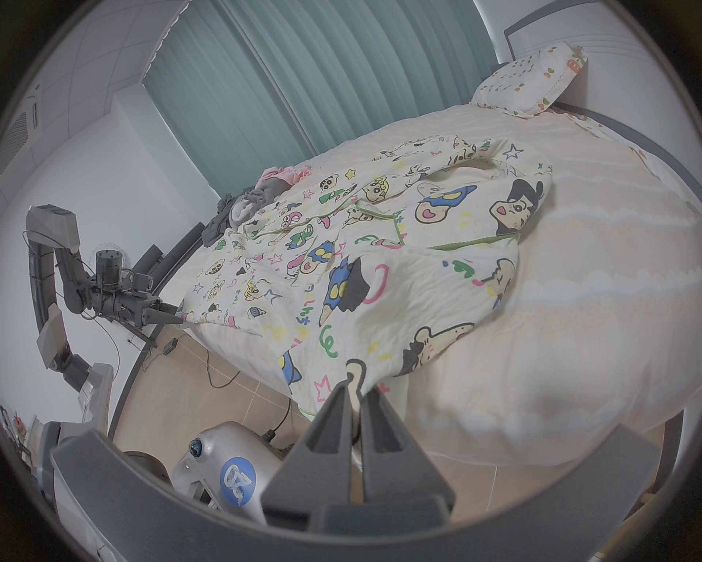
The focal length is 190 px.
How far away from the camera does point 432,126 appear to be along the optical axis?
19.48 inches

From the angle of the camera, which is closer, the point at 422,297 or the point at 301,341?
the point at 422,297

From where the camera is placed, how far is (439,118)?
580mm

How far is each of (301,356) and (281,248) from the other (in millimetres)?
185

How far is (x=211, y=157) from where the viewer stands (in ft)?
5.330

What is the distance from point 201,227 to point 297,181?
87.40 inches

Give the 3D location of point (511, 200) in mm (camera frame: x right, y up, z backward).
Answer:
(115, 57, -103)

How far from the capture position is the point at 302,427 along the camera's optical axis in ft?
1.570

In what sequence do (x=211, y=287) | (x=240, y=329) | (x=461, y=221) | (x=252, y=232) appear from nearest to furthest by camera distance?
(x=461, y=221), (x=240, y=329), (x=211, y=287), (x=252, y=232)

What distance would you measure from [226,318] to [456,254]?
0.242 metres

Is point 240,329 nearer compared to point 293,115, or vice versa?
point 240,329

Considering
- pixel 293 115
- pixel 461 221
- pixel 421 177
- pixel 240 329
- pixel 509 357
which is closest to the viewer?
pixel 509 357

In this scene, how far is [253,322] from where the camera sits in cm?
16.8

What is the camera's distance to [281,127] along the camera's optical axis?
1346 mm

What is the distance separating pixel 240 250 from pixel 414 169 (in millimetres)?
326

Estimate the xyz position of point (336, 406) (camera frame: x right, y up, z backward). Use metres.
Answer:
(-0.006, -0.048, -0.064)

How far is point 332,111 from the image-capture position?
3.841 feet

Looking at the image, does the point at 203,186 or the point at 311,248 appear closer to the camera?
the point at 311,248

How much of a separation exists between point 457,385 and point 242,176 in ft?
8.247

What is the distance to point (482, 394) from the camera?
2.75 inches

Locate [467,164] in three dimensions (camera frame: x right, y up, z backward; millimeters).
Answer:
(145, 144, -190)

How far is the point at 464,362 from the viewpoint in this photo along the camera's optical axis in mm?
82

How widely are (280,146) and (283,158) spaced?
119 millimetres
